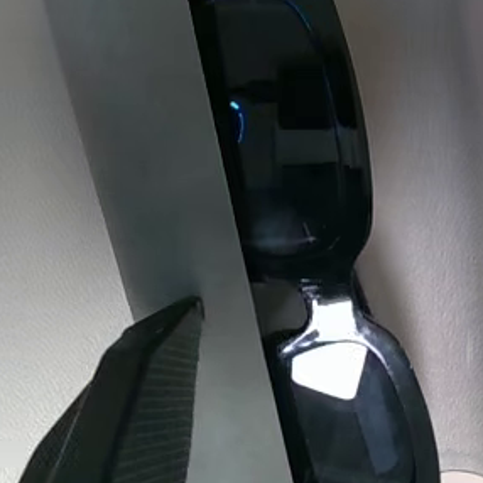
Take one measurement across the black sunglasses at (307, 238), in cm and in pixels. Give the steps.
Actual span ≈ 2.6 cm
Edges: (245, 253), (370, 225)
Apparent span = √((370 - 245)² + (253 - 225)²) = 128 px
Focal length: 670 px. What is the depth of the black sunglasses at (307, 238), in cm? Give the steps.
Distance = focal length × actual span / apparent span = 670 × 2.6 / 128 = 13.6 cm
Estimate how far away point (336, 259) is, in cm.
13.5
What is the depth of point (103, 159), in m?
0.12
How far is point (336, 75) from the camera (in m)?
0.12
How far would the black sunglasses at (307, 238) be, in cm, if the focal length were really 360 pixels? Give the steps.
Distance = focal length × actual span / apparent span = 360 × 2.6 / 128 = 7.3 cm
